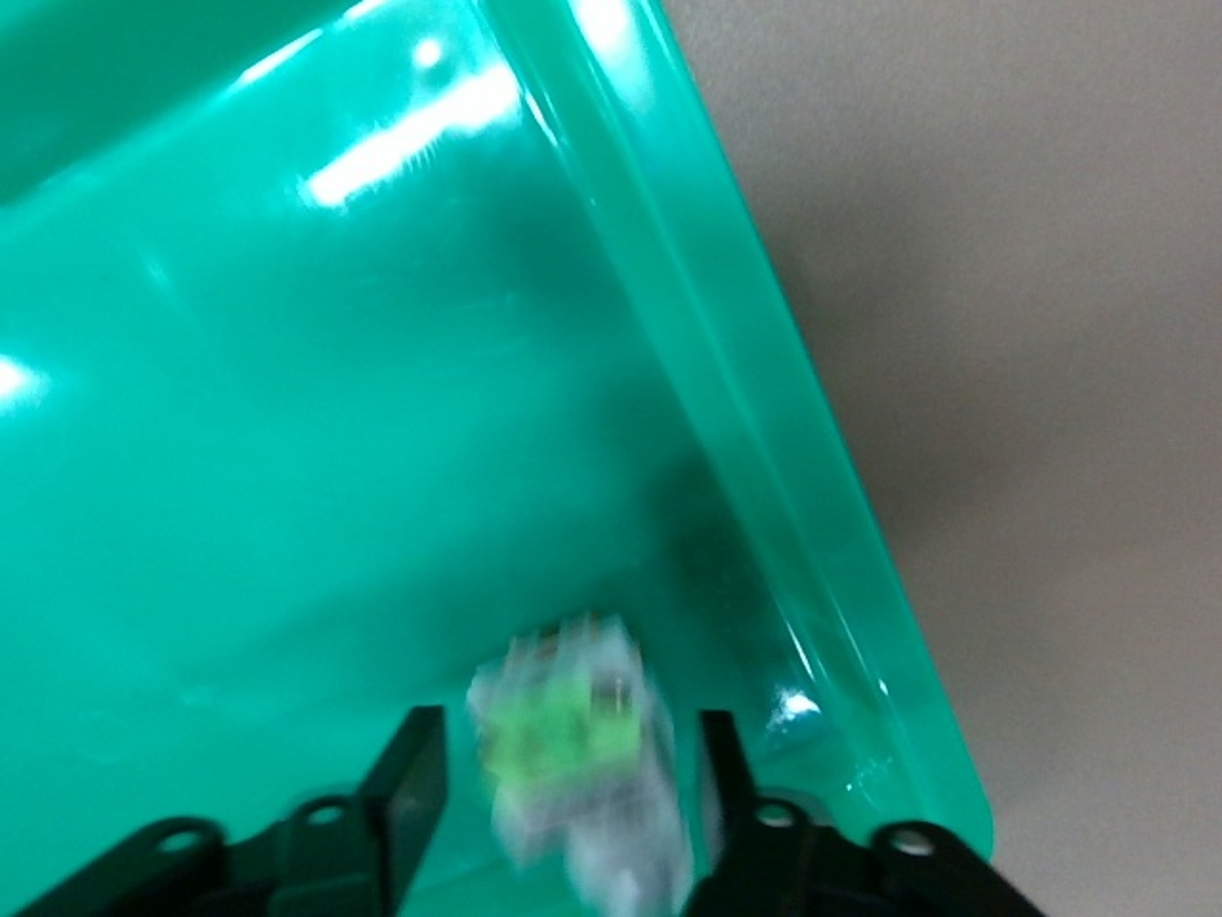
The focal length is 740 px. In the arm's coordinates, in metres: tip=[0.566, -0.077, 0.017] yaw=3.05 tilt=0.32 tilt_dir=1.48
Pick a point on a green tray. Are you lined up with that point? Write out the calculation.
Green tray: pixel (405, 363)
Going straight down, the gripper lands at: (570, 746)
Offset right in the image: about -0.032 m
Offset up in the image: about 0.080 m
Image right, in the arm's axes = (cos(yaw), sin(yaw)) = (cos(3.05), sin(3.05)) = (-0.996, 0.091)
Image up, in the arm's axes = (-sin(yaw), cos(yaw)) = (-0.091, -0.996)
Move = offset right * image right + offset up * image up = -0.032 * (-0.996, 0.091) + 0.080 * (-0.091, -0.996) = (0.025, -0.083) m
New position = tip + move = (0.566, -0.077) + (0.025, -0.083) = (0.591, -0.160) m
Distance to move = sqrt(0.025^2 + (-0.083)^2) = 0.087 m
Lined up (within 0.02 m)? 0.087 >= 0.02, so no
